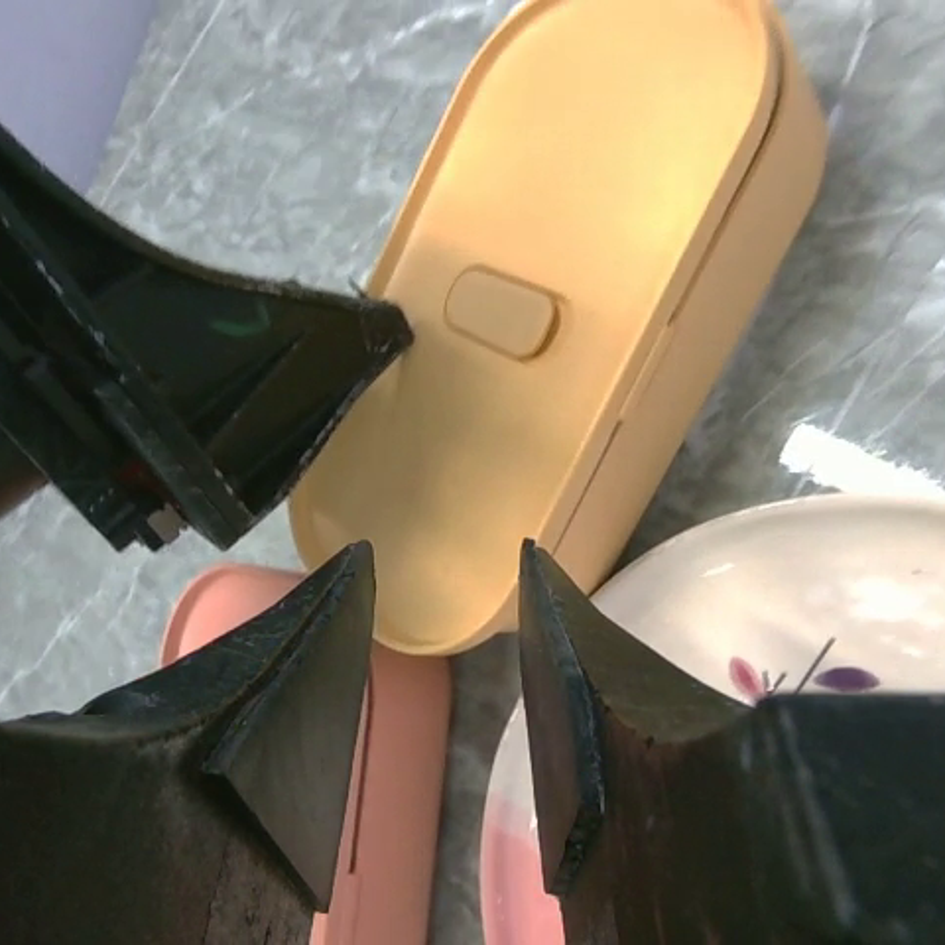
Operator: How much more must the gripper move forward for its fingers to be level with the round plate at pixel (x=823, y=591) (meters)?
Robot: 0.018 meters
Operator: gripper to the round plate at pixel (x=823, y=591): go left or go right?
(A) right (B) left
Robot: (A) right
